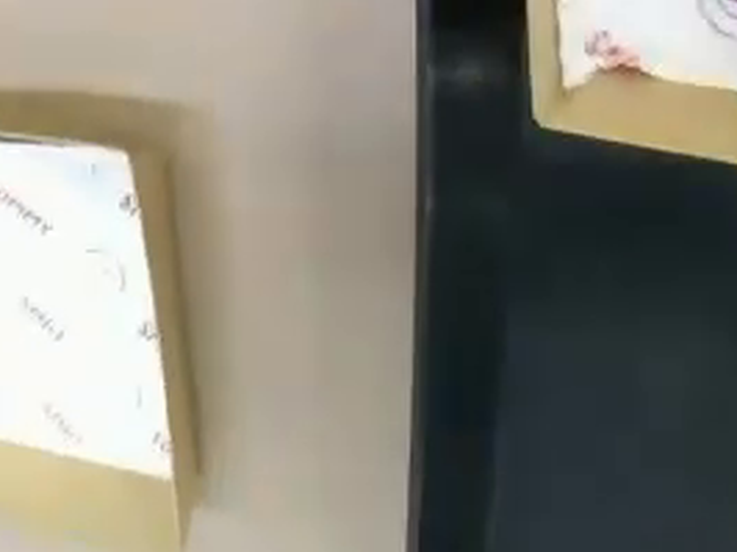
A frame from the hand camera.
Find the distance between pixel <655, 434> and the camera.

26.4 cm

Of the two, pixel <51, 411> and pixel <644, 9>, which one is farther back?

pixel <51, 411>

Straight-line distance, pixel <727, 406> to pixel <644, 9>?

10.9 cm

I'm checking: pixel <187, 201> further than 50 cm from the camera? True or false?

false

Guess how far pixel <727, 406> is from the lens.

25.4 cm

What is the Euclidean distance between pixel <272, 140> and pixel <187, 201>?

3.5 cm

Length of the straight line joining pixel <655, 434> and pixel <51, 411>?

20.4 cm

